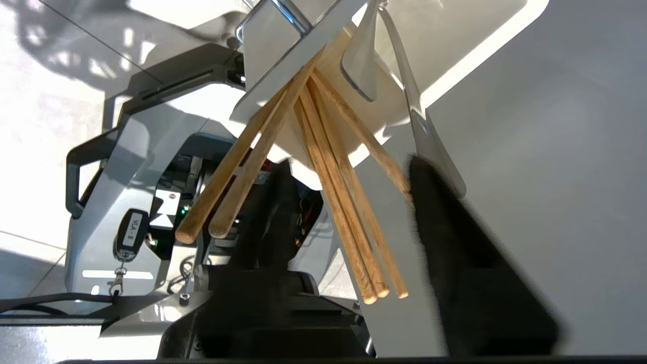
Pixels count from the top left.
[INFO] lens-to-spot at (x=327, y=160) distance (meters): 0.20
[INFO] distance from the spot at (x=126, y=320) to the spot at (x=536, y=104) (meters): 0.37
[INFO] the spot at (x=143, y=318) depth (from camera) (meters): 0.31
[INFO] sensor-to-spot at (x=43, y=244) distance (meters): 0.90
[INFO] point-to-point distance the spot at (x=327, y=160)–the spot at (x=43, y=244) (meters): 1.06
